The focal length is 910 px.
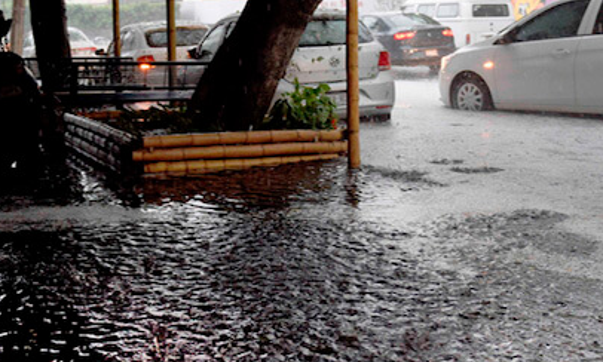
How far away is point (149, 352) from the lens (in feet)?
12.3

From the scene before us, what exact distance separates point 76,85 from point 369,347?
8869 millimetres

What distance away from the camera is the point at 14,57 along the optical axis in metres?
9.42

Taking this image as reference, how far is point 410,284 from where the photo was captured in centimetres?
480

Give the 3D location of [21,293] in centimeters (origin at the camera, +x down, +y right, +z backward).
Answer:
(57, -144, -458)

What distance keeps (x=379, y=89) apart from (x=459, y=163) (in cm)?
435

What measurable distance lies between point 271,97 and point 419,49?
16.3 m

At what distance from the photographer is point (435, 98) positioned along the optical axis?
17.6m

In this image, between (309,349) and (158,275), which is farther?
(158,275)

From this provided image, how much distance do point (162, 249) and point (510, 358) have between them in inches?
99.4

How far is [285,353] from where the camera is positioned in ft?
12.3

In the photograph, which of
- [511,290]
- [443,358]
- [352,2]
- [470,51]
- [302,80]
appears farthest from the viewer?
[470,51]

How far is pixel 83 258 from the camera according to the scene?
5.33 m

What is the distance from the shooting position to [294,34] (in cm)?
953

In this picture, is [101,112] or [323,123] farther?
[101,112]

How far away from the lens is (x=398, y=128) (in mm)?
12615

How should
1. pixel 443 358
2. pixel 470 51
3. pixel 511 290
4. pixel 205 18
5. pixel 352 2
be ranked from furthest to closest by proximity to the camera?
pixel 205 18
pixel 470 51
pixel 352 2
pixel 511 290
pixel 443 358

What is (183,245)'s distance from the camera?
567 cm

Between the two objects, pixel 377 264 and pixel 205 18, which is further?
pixel 205 18

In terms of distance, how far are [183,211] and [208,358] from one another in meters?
3.20

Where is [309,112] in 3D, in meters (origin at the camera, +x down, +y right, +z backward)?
(-0.76, 0.09, -10.13)

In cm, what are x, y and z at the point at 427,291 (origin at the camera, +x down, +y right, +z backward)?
(56, 64, -466)

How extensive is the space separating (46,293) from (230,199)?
2847mm
